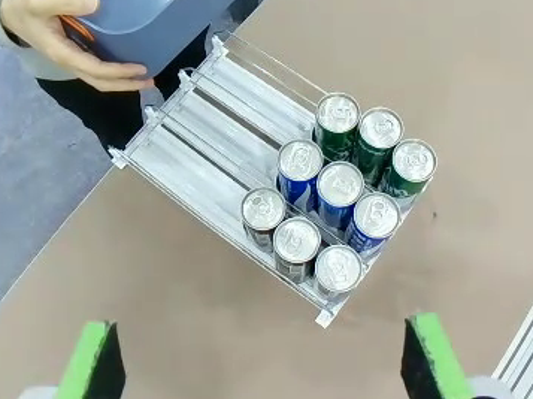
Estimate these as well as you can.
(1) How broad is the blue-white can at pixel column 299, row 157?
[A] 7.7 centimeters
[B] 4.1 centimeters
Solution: B
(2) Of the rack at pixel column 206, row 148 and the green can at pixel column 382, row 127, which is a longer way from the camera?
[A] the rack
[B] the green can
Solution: A
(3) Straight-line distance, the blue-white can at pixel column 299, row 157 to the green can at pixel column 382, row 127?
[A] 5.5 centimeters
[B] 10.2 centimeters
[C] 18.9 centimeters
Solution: B
